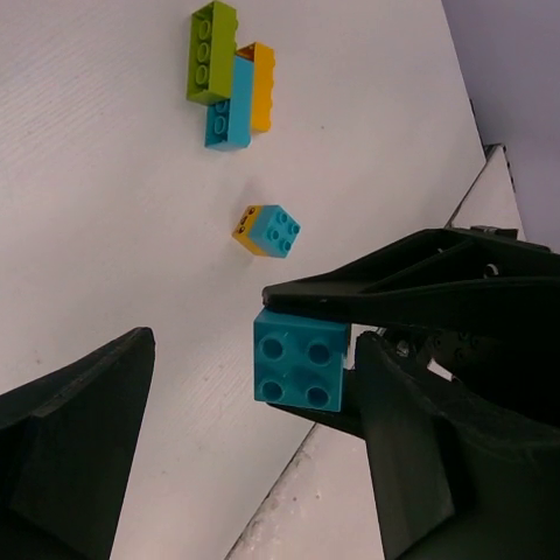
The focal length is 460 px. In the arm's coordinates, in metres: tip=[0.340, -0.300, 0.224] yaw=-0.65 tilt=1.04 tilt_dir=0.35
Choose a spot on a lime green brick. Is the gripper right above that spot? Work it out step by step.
Lime green brick: at (215, 22)
Where the gripper would land: (53, 295)
Offset right in the picture ~ 0.096 m
Offset up in the picture ~ 0.187 m
Picture right, in the arm's axes = (cos(yaw), sin(yaw)) = (cos(-0.65), sin(-0.65)) = (0.796, -0.605)
Picture up, in the arm's axes = (-sin(yaw), cos(yaw)) = (0.605, 0.796)
Move = offset right * picture right + offset up * picture up = 0.096 * (0.796, -0.605) + 0.187 * (0.605, 0.796) = (0.190, 0.091) m
Target = tip + move = (0.340, -0.300) + (0.190, 0.091) = (0.530, -0.209) m
Distance to move = sqrt(0.190**2 + 0.091**2) = 0.211 m
Lined up (within 0.02 m)? 0.211 >= 0.02, so no
